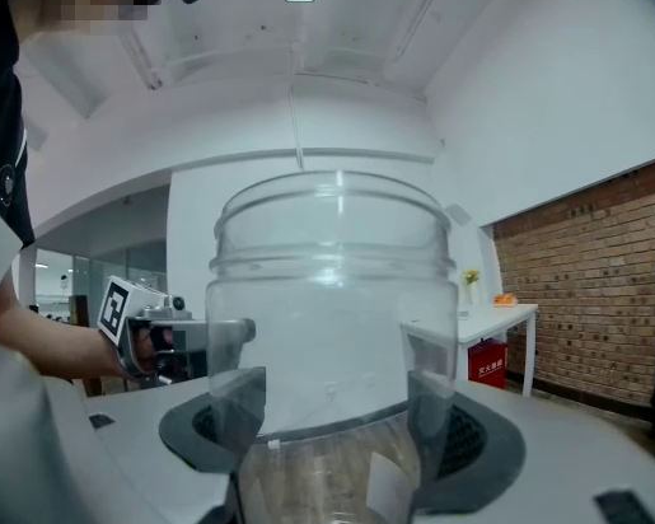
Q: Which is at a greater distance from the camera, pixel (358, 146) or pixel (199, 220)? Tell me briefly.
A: Comparing pixel (358, 146) with pixel (199, 220), the object at greater depth is pixel (358, 146).
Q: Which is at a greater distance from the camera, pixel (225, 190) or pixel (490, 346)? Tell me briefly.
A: Comparing pixel (225, 190) with pixel (490, 346), the object at greater depth is pixel (225, 190).
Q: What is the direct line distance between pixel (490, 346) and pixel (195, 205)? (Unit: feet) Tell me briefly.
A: The vector from pixel (490, 346) to pixel (195, 205) has a length of 7.4 ft.
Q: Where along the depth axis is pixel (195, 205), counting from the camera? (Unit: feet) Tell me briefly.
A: Looking through the camera, pixel (195, 205) is about 4.0 ft away.
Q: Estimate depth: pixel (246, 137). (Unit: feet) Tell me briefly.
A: From where the picture was taken, pixel (246, 137) is about 4.3 ft away.
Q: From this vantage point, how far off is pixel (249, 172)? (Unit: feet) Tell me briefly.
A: The distance between the lens and pixel (249, 172) is 4.3 ft.
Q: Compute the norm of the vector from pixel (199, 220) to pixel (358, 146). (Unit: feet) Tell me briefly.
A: Between pixel (199, 220) and pixel (358, 146), the distance is 4.3 ft.
